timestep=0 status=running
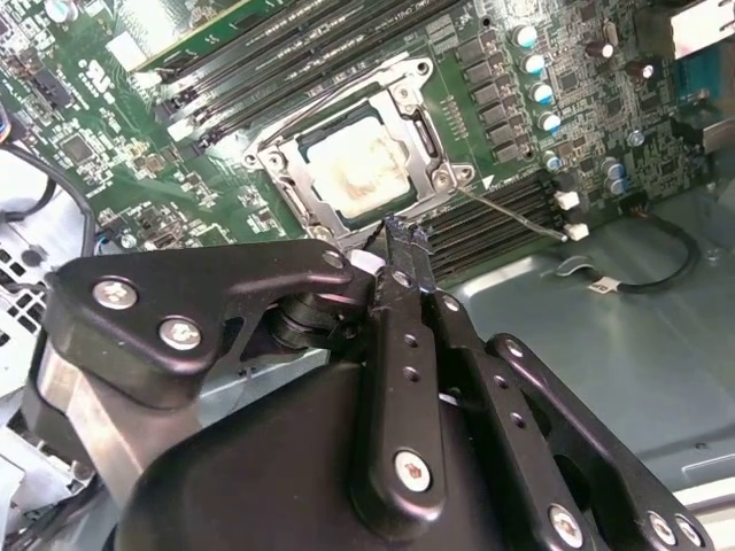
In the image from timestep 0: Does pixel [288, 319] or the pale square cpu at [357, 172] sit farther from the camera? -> The pale square cpu at [357, 172], by depth.
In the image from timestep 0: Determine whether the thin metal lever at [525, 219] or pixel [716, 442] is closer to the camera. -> That's pixel [716, 442].
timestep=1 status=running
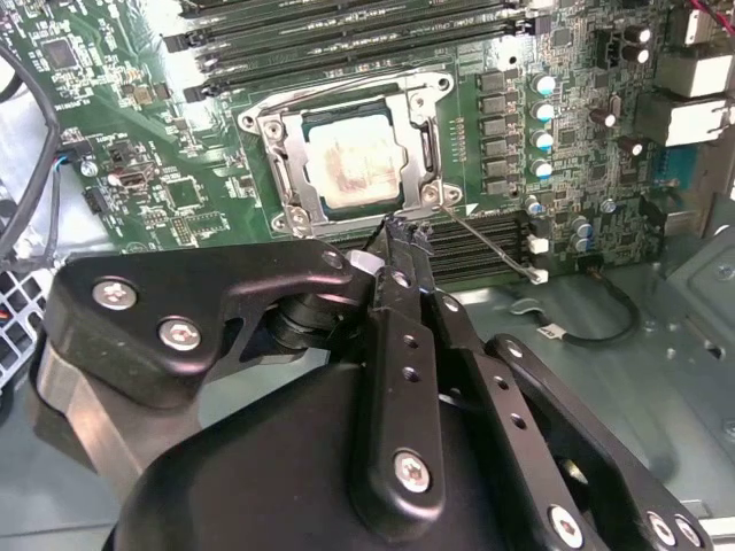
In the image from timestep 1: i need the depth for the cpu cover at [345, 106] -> Around 21.0 centimeters.
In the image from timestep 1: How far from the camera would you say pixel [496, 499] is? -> Depth: 7.1 centimeters.
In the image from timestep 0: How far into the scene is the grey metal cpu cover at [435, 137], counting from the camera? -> 21.6 centimeters.
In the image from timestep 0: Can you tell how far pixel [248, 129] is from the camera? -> About 22.0 centimeters.
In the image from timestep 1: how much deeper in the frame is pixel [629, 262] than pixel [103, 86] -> Estimated 5.2 centimeters.
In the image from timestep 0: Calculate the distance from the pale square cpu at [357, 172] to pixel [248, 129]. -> 5.7 centimeters
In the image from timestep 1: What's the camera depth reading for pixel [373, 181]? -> 22.7 centimeters or so.
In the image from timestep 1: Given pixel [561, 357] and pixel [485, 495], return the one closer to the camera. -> Pixel [485, 495] is closer.
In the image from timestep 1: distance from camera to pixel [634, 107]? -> It's roughly 21.5 centimeters from the lens.
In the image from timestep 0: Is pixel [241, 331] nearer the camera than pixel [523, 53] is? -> Yes.
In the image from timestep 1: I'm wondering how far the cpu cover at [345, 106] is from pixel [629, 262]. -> My estimate is 18.5 centimeters.
